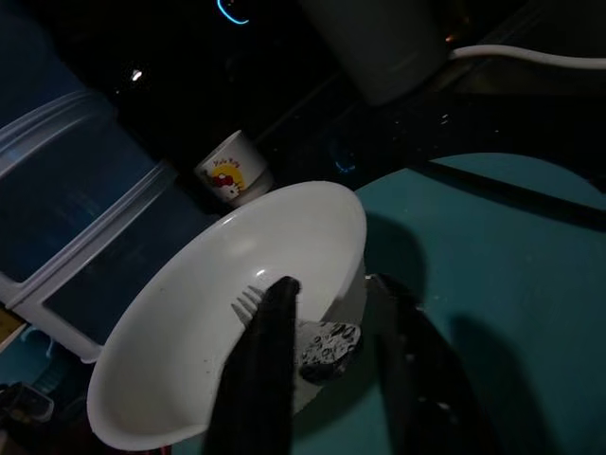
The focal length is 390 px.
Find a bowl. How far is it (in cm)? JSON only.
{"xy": [154, 381], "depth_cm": 19.9}
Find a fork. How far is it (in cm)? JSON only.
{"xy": [327, 346], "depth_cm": 8.6}
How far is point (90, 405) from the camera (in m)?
0.166
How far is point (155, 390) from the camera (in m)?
0.194
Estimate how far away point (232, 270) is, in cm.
25.1
